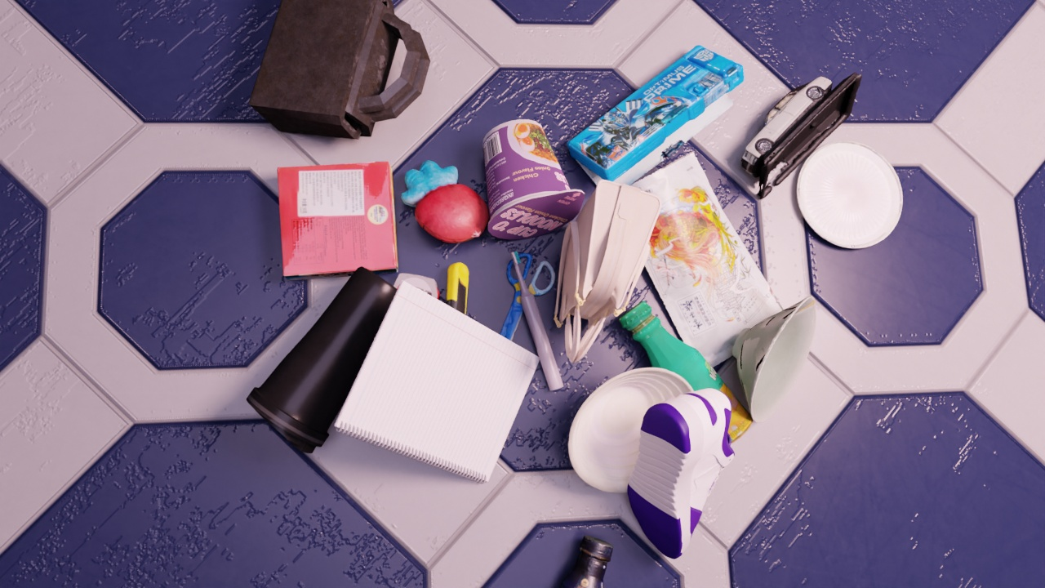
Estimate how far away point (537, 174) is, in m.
0.906
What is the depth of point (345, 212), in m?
0.950
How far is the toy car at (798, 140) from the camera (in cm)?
104.0
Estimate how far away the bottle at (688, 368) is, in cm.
97.3
